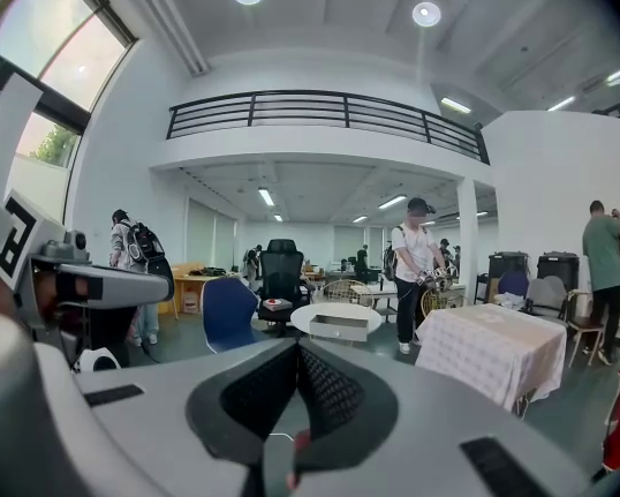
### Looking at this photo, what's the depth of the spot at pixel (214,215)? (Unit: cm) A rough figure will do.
Roughly 482 cm from the viewpoint.

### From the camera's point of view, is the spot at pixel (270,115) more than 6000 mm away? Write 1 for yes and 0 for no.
0

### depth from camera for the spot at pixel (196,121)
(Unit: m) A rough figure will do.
Estimated at 2.29 m.

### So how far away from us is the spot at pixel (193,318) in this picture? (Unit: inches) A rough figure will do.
Roughly 92 in from the viewpoint.

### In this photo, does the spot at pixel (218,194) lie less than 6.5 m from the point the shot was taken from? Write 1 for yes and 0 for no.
1

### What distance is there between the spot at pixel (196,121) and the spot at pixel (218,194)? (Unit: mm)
Looks like 2415 mm.

